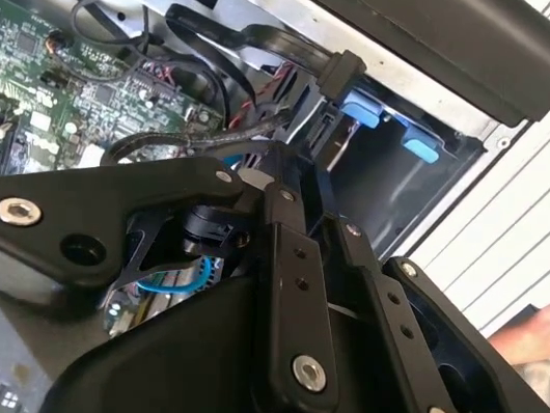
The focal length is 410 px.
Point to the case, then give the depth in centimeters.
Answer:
[417, 15], 13.5 centimeters

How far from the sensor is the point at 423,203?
0.636 feet

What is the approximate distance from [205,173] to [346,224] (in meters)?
0.047

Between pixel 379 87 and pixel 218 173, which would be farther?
pixel 379 87

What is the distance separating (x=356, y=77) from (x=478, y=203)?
0.996ft

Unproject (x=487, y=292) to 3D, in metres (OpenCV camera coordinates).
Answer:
(0.224, 0.090, 0.431)

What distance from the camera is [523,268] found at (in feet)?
1.355

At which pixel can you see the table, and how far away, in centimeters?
(531, 191), 36.2 centimeters

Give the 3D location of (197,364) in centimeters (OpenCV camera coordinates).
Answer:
(-1.3, 2.6, 6.8)

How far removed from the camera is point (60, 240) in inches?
2.73

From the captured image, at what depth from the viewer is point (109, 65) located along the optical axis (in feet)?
0.957

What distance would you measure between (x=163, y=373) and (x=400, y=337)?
0.046 metres

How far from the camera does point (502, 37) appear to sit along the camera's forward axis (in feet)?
0.461

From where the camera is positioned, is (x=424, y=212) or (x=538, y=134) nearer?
(x=424, y=212)

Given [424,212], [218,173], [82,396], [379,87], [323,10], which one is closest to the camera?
[82,396]

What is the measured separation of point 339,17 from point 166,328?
0.377 ft

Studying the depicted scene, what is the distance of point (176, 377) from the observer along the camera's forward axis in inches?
2.53

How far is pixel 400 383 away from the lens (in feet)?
0.240

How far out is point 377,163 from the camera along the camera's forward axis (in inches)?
10.04

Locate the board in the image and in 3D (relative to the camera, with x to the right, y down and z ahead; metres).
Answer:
[23, 46], at (-0.177, -0.113, 0.285)
